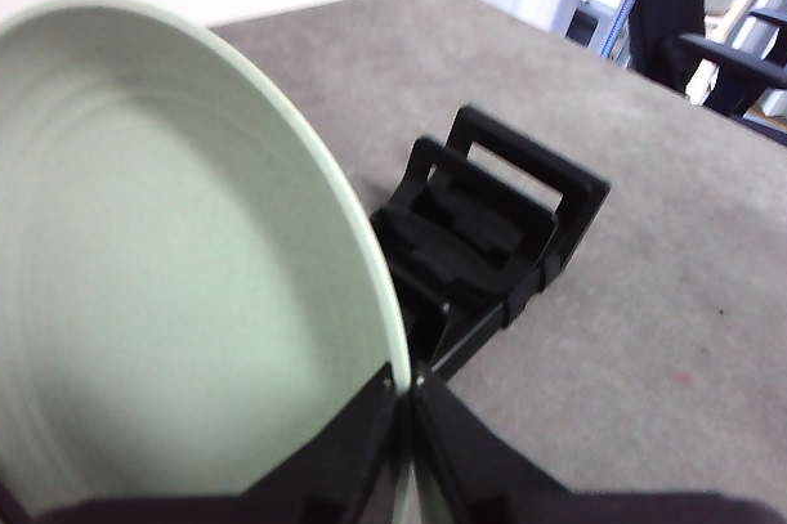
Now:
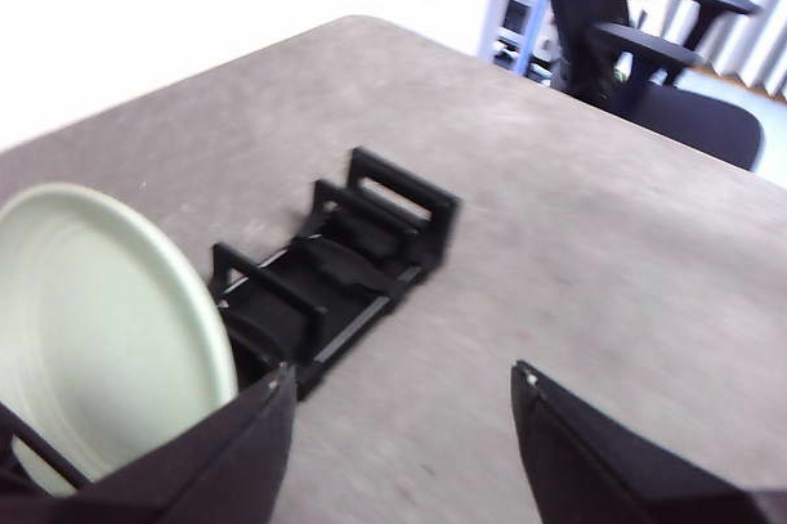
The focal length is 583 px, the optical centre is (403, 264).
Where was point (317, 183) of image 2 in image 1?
[419, 142]
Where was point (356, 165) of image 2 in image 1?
[464, 127]
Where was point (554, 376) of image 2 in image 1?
[734, 442]
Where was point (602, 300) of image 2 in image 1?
[769, 339]
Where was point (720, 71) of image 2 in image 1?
[768, 112]
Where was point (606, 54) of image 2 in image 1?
[679, 70]
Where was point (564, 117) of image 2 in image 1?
[679, 117]
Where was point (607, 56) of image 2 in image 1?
[680, 72]
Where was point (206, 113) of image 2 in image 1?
[264, 60]
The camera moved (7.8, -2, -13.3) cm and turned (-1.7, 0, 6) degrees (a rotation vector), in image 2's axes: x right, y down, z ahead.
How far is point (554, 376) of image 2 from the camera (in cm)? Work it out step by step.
In image 1: (734, 442)
Lens distortion: small
Without the rotation = (734, 442) rotated by (1.7, 0, -6) degrees = (747, 388)
Disparity in x = 747 - 554 = 193 px
Pixels from centre = 747 - 403 = 344 px
Depth = (focal length * move right - pixels from centre * move ahead) / disparity = (583 * 7.8 - 344 * (-13.3)) / 193 = (4547.4 - (-4575.2)) / 193 = 9122.6 / 193 = 47.3 cm
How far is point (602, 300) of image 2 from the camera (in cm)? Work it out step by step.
In image 1: (769, 339)
Lens distortion: small
Without the rotation = (769, 339) rotated by (1.7, 0, -6) degrees = (773, 283)
Disparity in x = 773 - 602 = 171 px
Pixels from centre = 773 - 403 = 370 px
Depth = (focal length * move right - pixels from centre * move ahead) / disparity = (583 * 7.8 - 370 * (-13.3)) / 171 = (4547.4 - (-4921)) / 171 = 9468.4 / 171 = 55.4 cm
